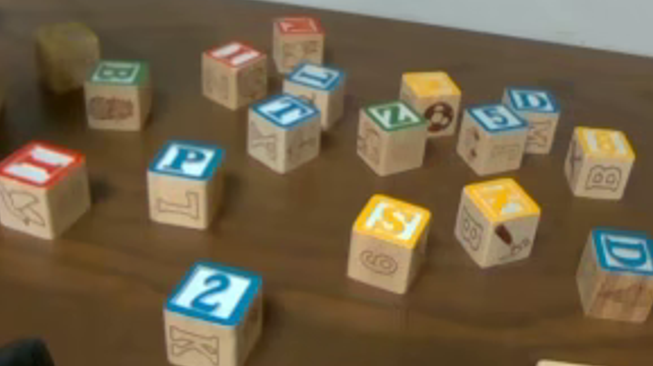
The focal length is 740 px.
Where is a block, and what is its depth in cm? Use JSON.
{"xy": [215, 301], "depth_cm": 28.3}
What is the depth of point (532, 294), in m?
0.357
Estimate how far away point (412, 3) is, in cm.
61.6
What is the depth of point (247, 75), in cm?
45.5
